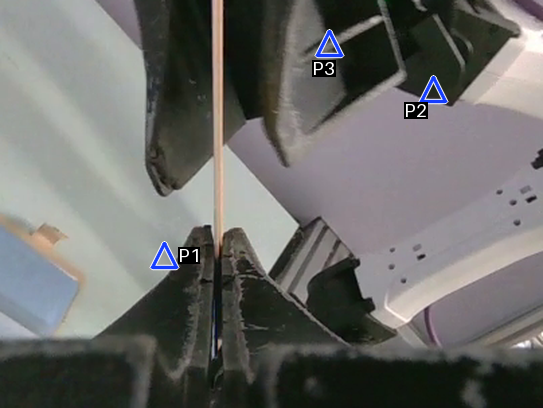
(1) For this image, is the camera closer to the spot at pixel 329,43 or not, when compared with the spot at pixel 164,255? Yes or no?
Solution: Yes.
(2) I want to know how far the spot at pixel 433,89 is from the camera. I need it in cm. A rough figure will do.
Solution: 32
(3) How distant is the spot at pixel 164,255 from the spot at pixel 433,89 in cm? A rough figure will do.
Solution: 38
